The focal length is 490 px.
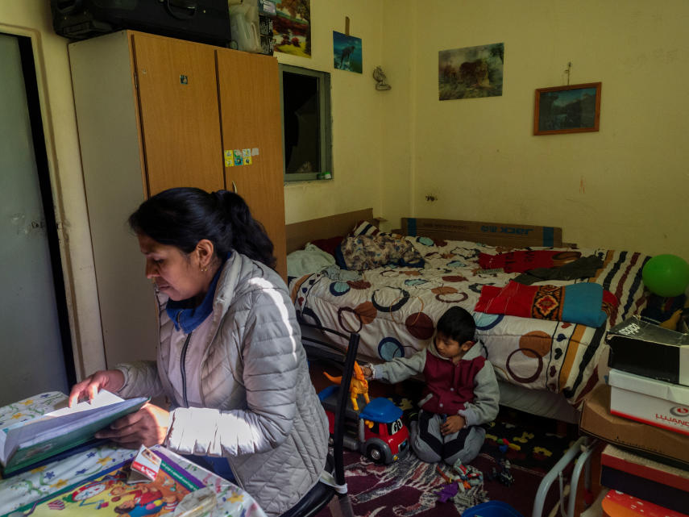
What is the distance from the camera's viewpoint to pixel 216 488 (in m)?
0.93

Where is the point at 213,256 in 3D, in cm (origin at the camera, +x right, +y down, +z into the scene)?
(-34, -1, 130)

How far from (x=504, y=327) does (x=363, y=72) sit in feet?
9.22

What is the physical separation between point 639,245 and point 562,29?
180 centimetres

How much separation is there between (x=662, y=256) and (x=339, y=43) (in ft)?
9.39

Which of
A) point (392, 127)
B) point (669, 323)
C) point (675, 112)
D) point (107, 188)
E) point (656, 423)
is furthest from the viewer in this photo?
point (392, 127)

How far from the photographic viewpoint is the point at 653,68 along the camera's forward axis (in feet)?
11.7

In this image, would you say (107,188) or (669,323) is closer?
(107,188)

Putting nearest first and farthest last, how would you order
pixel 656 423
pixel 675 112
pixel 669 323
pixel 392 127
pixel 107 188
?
pixel 656 423 < pixel 107 188 < pixel 669 323 < pixel 675 112 < pixel 392 127

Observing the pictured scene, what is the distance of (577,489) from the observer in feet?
4.73

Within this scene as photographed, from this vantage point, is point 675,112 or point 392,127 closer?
point 675,112

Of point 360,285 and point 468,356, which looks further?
point 360,285

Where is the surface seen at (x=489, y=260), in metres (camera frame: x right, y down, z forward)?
(1.04, 0.01, 3.50)

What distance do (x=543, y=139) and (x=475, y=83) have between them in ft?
2.54

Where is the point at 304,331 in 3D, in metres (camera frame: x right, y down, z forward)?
(-0.26, 0.48, 3.23)

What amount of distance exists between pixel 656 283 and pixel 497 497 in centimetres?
188

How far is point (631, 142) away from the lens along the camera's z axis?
370 centimetres

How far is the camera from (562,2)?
12.5 ft

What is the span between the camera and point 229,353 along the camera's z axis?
3.91 ft

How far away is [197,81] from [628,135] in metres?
3.17

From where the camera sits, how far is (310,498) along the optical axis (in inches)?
52.1

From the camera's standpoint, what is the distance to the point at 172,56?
2.22 meters

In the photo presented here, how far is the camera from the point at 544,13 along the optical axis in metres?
3.87
